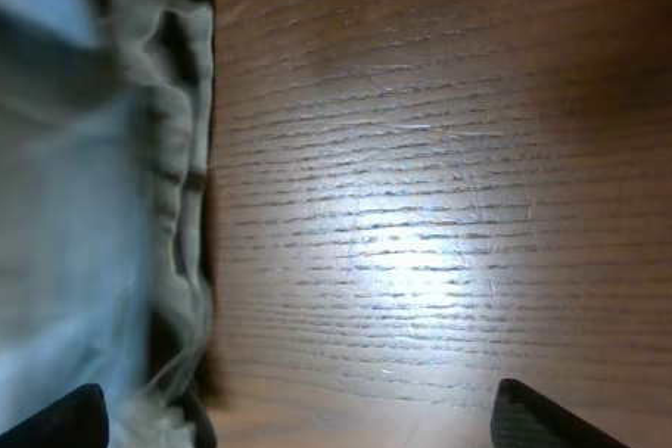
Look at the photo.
What move in the gripper's own frame would carry the fingertips to the cloth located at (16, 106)?
10.0 cm to the left / 4.6 cm up / 10.2 cm forward.

